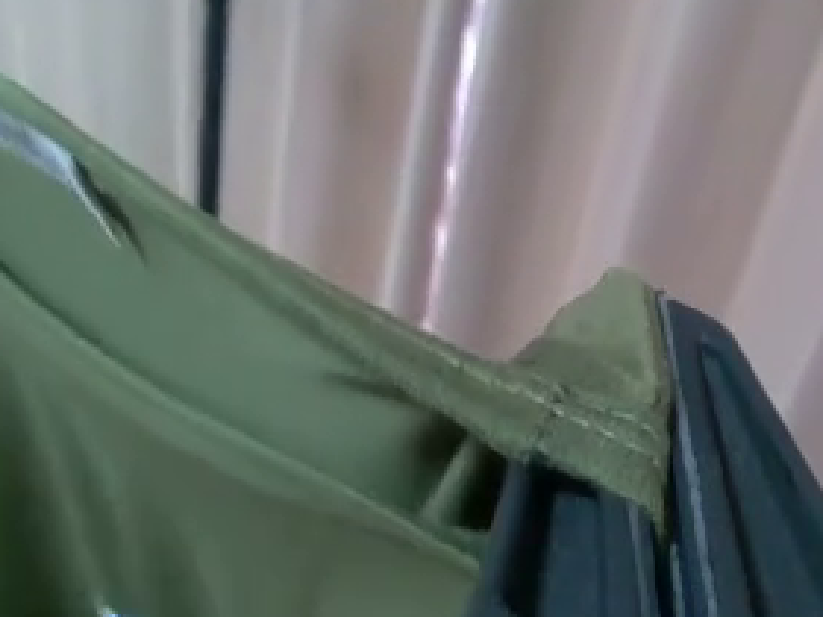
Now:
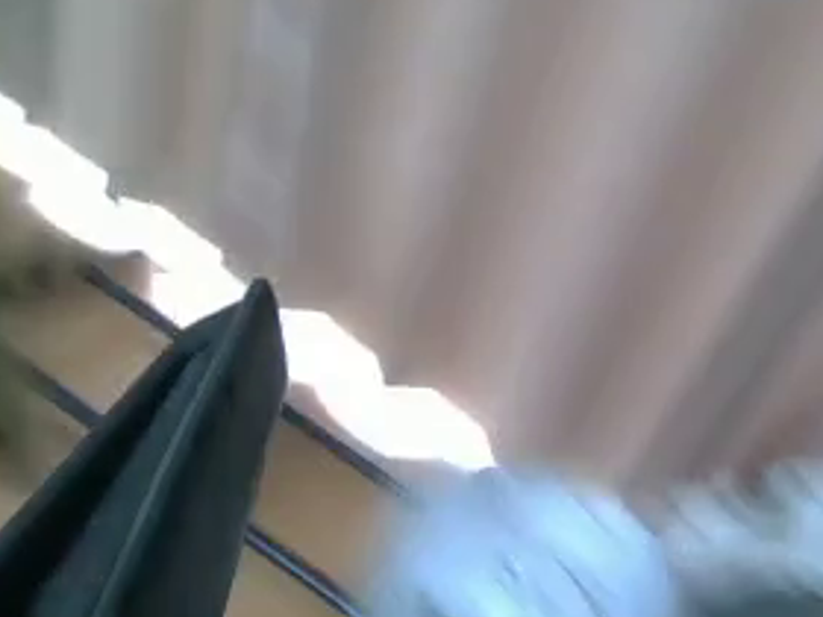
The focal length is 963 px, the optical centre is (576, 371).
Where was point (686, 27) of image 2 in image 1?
[804, 360]
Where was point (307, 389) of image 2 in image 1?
out of view
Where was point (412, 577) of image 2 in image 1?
out of view
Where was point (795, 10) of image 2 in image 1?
out of view
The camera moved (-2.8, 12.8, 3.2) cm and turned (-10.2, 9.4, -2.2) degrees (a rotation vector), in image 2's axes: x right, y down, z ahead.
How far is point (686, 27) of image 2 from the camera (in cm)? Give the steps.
Match in image 1: (804, 360)
Lens distortion: small
With the camera's turn undone = (804, 360) rotated by (10.2, -9.4, 2.2) degrees = (648, 194)
Parallax in y = 194 − 27 = 167 px
Pixels from centre = 194 − 371 = -177 px
Depth = (focal length × move down − pixels from centre × move ahead) ÷ parallax = (963 × 12.8 − (-177) × 3.2) ÷ 167 = (12326.4 − (-566.4)) ÷ 167 = 12892.8 ÷ 167 = 77.2 cm
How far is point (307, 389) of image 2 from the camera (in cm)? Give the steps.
Match in image 1: out of view, so can't triangulate
Estimated depth ≈ 117.7 cm
